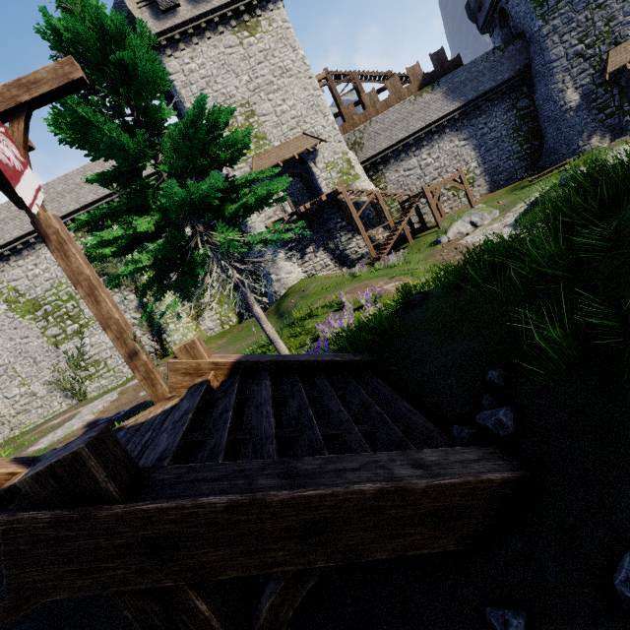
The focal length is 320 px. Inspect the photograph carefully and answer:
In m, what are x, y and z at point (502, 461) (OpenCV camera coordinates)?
(1.35, 1.05, 2.26)

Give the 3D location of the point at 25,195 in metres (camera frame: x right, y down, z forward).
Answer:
(-3.91, -1.61, 4.25)

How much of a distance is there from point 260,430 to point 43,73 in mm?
6495

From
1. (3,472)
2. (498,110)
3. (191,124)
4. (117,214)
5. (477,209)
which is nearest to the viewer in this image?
(3,472)

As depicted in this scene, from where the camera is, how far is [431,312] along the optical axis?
5.00m

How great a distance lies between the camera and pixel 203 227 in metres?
8.47

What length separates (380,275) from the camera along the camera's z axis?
15688 mm

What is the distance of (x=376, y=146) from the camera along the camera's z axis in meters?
26.8

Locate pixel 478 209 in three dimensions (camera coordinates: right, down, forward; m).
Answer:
(9.92, -6.40, 19.06)

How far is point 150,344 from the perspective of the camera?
26906 millimetres

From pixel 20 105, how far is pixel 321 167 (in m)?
21.9

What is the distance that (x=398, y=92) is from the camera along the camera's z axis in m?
26.2

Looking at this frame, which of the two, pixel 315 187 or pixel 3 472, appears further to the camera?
pixel 315 187

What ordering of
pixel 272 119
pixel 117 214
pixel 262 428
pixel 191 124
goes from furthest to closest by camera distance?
pixel 272 119 > pixel 117 214 > pixel 191 124 > pixel 262 428

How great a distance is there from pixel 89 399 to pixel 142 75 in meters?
25.2

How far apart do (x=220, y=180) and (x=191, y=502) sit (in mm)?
5768

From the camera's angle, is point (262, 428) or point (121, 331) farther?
point (121, 331)

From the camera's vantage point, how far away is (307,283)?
22.3 m

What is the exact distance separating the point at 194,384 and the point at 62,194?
28254 mm

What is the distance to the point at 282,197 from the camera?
30.8ft

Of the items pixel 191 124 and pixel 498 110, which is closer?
pixel 191 124

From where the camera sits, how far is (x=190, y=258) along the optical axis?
8.23 metres

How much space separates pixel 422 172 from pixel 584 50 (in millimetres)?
12680
